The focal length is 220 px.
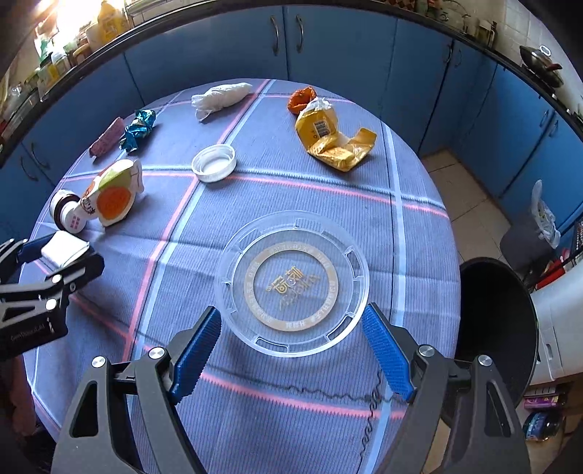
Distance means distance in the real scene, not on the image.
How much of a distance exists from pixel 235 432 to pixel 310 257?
118mm

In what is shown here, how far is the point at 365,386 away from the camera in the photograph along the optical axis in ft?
0.334

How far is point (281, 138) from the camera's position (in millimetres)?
199

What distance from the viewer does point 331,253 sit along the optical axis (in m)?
0.139

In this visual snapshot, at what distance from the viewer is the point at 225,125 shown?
218mm

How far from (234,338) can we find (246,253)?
0.054 metres

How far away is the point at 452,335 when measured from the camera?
0.354 ft

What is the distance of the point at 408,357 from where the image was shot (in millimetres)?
68

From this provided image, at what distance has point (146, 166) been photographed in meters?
0.199

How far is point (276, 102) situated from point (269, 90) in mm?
41

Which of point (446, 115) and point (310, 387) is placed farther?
point (446, 115)

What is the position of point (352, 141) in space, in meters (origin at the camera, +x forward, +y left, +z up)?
(0.179, -0.056, 0.095)

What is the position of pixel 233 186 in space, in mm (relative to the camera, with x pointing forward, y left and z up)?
(172, 46, 49)

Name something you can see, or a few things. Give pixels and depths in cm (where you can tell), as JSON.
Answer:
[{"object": "black bin", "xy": [496, 321]}, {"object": "round table", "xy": [292, 204], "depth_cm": 16.0}, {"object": "clear round plastic lid", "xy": [292, 281]}]

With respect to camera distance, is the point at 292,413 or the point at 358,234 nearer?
the point at 292,413

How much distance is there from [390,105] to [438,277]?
820 mm

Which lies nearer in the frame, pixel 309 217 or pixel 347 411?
pixel 347 411

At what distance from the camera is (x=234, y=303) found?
0.419 feet
